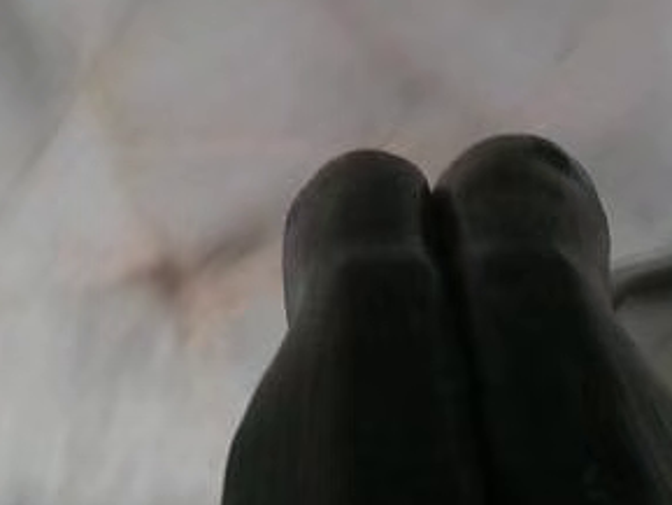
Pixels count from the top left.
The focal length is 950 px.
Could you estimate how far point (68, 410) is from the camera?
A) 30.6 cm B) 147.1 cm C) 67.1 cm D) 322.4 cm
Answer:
C)
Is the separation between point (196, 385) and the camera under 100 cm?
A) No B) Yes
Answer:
B)
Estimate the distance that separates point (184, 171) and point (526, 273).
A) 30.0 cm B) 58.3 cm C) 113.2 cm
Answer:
B)
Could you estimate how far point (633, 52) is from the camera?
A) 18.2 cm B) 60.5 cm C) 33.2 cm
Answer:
B)
